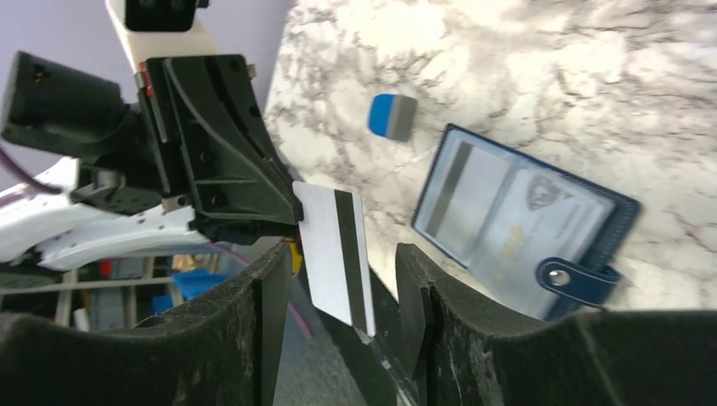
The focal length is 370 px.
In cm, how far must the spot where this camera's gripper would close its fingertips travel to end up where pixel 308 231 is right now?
7.0

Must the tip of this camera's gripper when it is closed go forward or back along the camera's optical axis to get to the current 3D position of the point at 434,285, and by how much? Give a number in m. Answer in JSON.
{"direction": "back", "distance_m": 0.053}

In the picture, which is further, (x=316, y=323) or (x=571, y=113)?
(x=316, y=323)

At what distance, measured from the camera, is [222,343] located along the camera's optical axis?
0.239 feet

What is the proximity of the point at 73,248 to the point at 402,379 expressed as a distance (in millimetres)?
417

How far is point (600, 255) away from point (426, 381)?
0.570 feet

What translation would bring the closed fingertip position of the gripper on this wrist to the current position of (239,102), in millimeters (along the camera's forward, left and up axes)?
(84, 71, 84)

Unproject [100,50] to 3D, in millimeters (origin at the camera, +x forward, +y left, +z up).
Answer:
(569, 410, 244)

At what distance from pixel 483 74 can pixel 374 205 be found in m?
0.178

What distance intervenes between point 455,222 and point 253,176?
0.545 feet

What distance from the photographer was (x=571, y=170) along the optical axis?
9.34 inches

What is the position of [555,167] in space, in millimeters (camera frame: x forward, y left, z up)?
(244, -130, 25)

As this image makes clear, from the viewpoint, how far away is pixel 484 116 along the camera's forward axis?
294 mm

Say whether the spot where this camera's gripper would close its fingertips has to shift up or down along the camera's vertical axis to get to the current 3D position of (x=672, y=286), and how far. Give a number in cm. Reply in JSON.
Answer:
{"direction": "down", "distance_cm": 2.5}

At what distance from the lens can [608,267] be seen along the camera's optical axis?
8.54 inches

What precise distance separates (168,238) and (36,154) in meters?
0.342

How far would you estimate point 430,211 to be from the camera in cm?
32.2

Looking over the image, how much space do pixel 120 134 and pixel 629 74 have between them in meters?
0.342

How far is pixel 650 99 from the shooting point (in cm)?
20.3

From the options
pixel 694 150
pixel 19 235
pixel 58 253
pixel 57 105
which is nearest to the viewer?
pixel 694 150

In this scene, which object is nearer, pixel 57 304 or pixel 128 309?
pixel 57 304

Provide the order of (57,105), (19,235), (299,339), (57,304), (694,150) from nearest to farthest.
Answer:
1. (694,150)
2. (57,105)
3. (19,235)
4. (299,339)
5. (57,304)

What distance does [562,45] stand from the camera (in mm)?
244

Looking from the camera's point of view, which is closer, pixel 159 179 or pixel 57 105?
pixel 57 105

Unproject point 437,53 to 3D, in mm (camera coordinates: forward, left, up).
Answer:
(338, -71, 140)

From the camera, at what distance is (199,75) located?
22.0 centimetres

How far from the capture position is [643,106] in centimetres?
20.6
